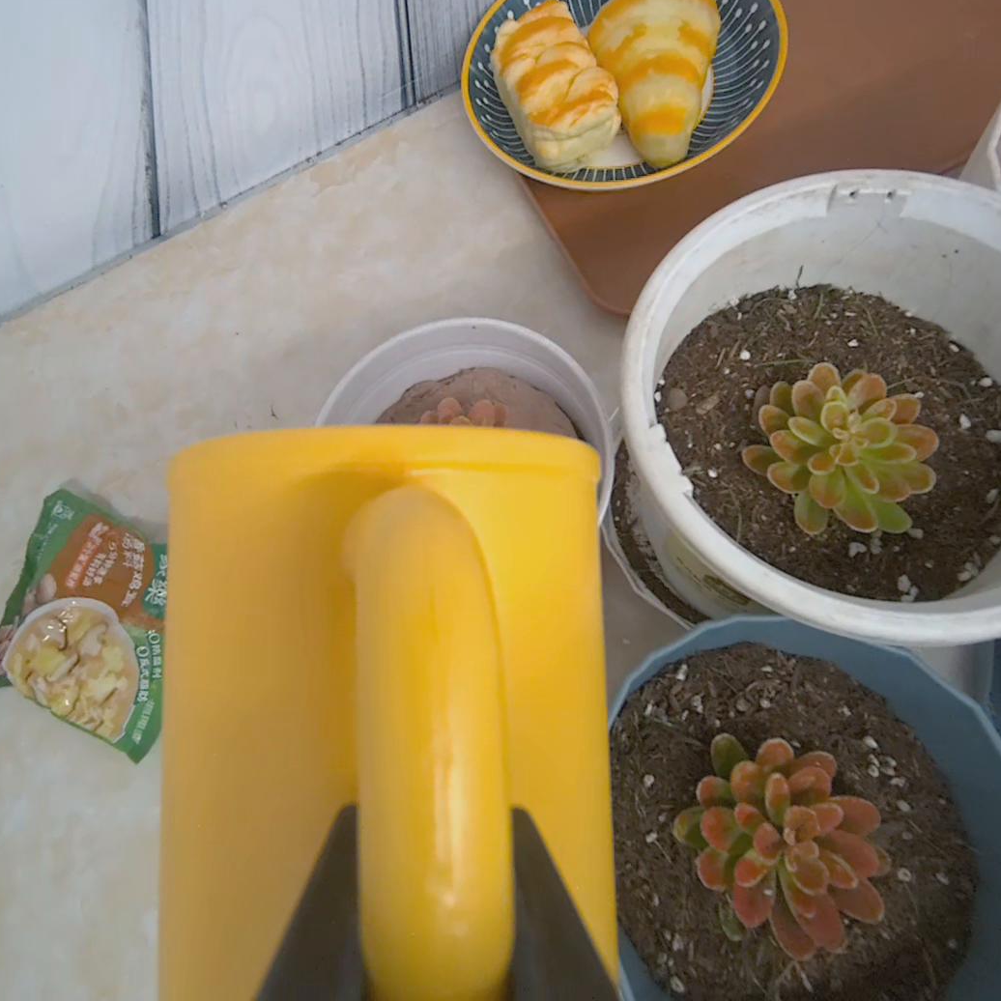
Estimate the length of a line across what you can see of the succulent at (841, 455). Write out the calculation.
True size ≈ 6.0 cm
Opposite edges: (820, 533), (865, 371)
Size in the image = √((865 − 820)² + (533 − 371)²) = 168 px
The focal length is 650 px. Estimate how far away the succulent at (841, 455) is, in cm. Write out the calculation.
Depth = focal length × true size ÷ size in the image = 650 × 6.0 ÷ 168 = 23.2 cm
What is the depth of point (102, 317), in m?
0.50
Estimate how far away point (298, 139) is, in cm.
48.7
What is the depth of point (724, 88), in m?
0.42
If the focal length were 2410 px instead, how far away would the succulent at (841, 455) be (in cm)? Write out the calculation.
Depth = focal length × true size ÷ size in the image = 2410 × 6.0 ÷ 168 = 86.1 cm
